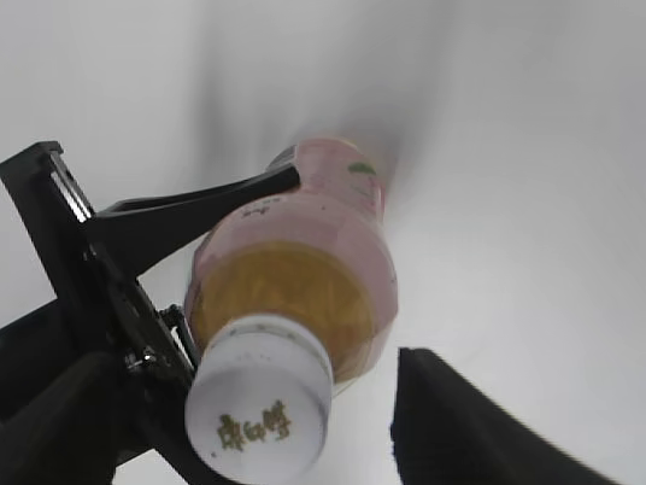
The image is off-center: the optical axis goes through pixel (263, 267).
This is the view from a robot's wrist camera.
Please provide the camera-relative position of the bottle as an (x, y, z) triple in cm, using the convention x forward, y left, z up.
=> (14.4, -0.7, -0.8)
